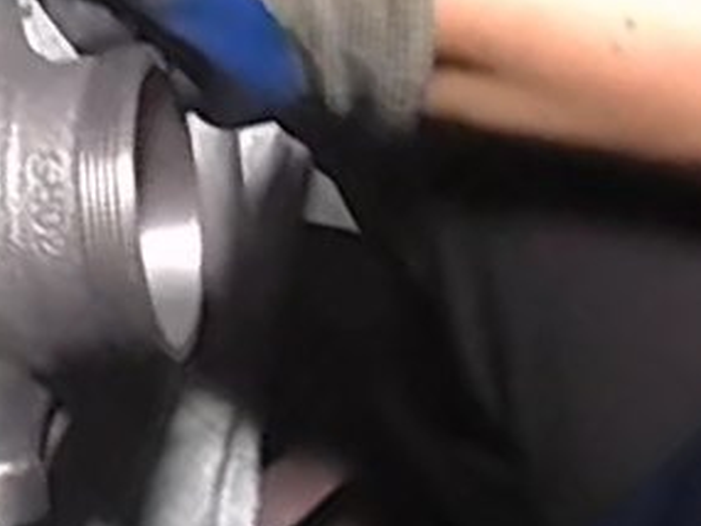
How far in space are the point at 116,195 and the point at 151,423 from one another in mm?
318

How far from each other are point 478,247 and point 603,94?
8.5cm

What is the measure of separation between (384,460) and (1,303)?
1.400 ft

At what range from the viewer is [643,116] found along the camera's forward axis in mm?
348

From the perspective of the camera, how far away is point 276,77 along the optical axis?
339 mm

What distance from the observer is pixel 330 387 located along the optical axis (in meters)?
0.70

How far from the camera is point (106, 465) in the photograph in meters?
0.60

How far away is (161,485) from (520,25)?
355 millimetres

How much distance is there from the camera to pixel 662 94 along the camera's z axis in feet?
1.13

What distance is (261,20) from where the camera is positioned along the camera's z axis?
325 mm

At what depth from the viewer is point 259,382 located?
0.70 meters

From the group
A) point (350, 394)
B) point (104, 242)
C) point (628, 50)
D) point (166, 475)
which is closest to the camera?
point (104, 242)

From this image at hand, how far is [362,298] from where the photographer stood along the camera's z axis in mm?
684

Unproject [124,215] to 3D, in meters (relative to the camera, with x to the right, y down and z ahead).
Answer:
(-0.051, -0.011, 0.308)

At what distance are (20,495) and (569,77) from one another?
16.9 centimetres

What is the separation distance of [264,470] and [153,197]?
0.37 metres

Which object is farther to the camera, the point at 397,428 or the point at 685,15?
the point at 397,428

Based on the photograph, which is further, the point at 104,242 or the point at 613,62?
the point at 613,62

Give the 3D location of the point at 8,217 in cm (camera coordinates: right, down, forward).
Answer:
(-7.4, -1.0, 30.1)

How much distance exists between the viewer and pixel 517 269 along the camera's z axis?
419 mm

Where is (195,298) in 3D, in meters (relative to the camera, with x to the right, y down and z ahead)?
(-0.040, 0.009, 0.358)

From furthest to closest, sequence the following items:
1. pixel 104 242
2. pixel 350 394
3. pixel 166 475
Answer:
pixel 350 394 > pixel 166 475 > pixel 104 242
